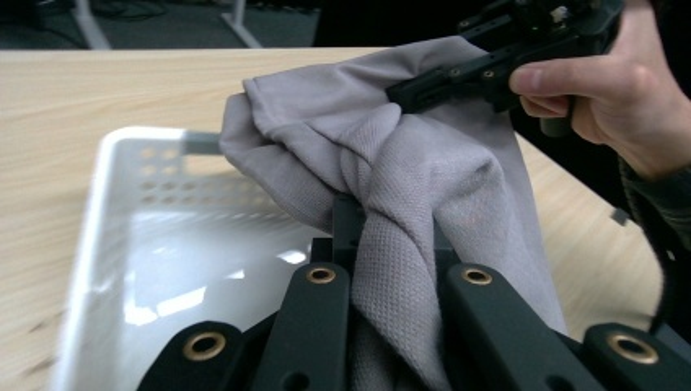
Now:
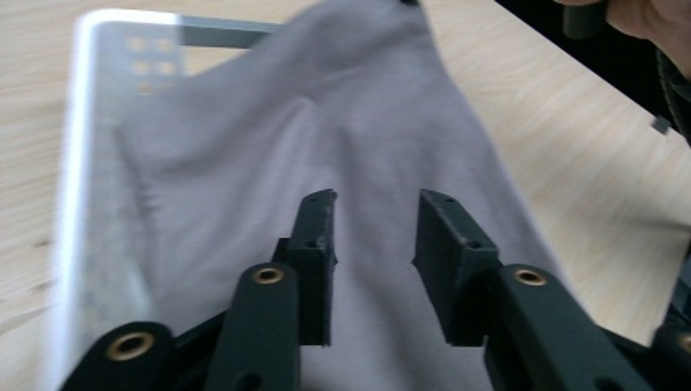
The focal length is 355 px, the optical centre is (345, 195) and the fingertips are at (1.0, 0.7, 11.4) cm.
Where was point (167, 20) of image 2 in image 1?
[175, 136]
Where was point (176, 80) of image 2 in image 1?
[179, 180]
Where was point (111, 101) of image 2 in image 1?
[121, 196]
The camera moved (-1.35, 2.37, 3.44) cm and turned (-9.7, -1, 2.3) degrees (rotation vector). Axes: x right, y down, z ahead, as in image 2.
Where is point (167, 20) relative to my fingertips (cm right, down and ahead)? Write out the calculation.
In image 1: (175, 136)
Lens distortion: small
With the camera's turn undone = (175, 136) rotated by (9.7, 1, -2.3) degrees = (172, 80)
Parallax in y = 80 - 20 = 60 px
Pixels from centre = 80 - 195 = -115 px
Depth = (focal length * move down - pixels from centre * move ahead) / parallax = (355 * 2.37 - (-115) * 3.44) / 60 = (841.35 - (-395.6)) / 60 = 1236.95 / 60 = 20.6 cm
Right of the camera ~ -10.4 cm
Down from the camera ~ -10.3 cm
From the fingertips = (right, down, depth) - fingertips = (-10.4, -10.3, 20.6) - (1.0, 0.7, 11.4) = (-11.4, -11.0, 9.2) cm
Is that point where the fingertips would close? no
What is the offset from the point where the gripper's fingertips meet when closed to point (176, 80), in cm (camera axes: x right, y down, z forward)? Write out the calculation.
In image 1: (179, 180)
Lens distortion: small
With the camera's turn undone = (179, 180) rotated by (9.7, 1, -2.3) degrees = (182, 126)
Parallax in y = 126 - 80 = 46 px
Pixels from centre = 126 - 195 = -69 px
Depth = (focal length * move down - pixels from centre * move ahead) / parallax = (355 * 2.37 - (-69) * 3.44) / 46 = (841.35 - (-237.36)) / 46 = 1078.71 / 46 = 23.5 cm
Right of the camera = (x - centre x) * depth / focal length = (176 - 345) * 23.5 / 355 = -11.2 cm
Down from the camera = (y - centre y) * depth / focal length = (80 - 195) * 23.5 / 355 = -7.6 cm
From the fingertips = (right, down, depth) - fingertips = (-11.2, -7.6, 23.5) - (1.0, 0.7, 11.4) = (-12.2, -8.3, 12.1) cm
Is that point where the fingertips would close? no
